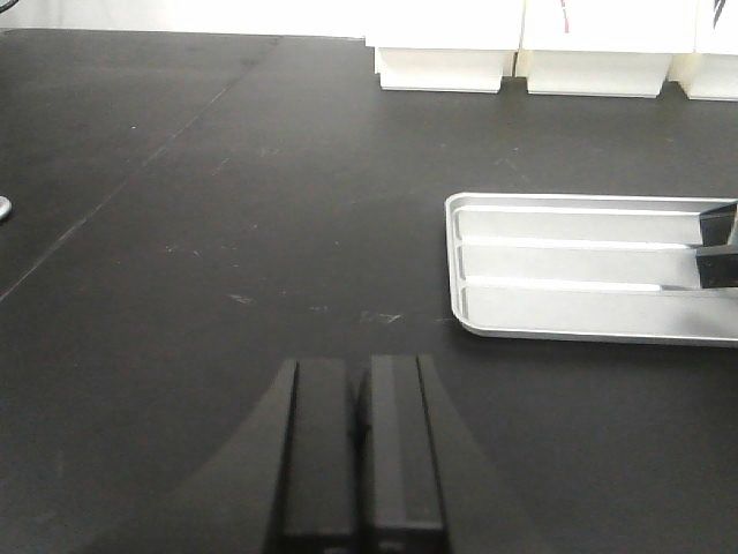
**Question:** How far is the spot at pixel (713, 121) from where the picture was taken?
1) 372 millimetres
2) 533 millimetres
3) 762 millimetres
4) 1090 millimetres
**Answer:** 2) 533 millimetres

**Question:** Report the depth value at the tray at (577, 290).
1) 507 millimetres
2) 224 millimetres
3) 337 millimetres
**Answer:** 3) 337 millimetres

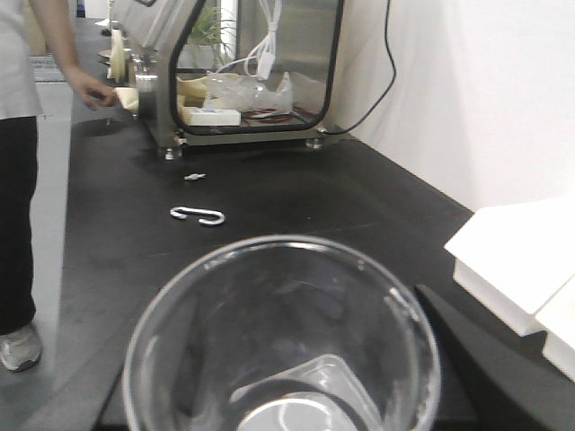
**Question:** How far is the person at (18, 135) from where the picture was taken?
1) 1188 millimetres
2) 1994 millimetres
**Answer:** 1) 1188 millimetres

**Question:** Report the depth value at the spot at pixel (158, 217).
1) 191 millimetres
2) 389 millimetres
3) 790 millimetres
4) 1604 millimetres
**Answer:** 3) 790 millimetres

